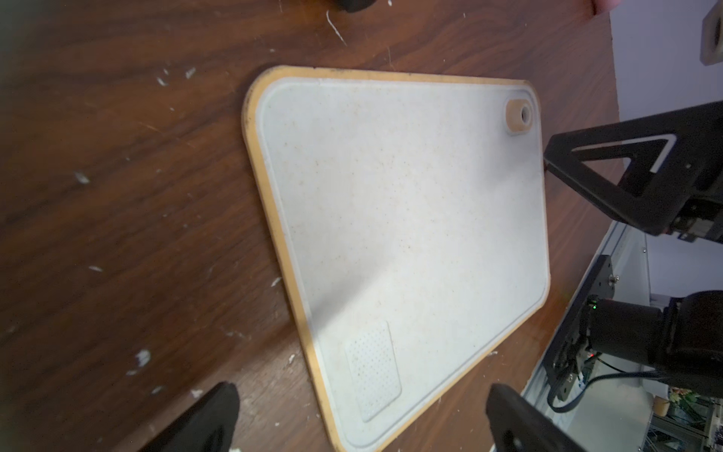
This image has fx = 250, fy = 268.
Only counting the approach direction, the cutting board located at (397, 164) is forward of the fingertip plane by four inches.
To grasp the cutting board located at (397, 164), the jaws have to slide right.
For the fingers to point right at the cutting board located at (397, 164), the wrist-cam view says move up.
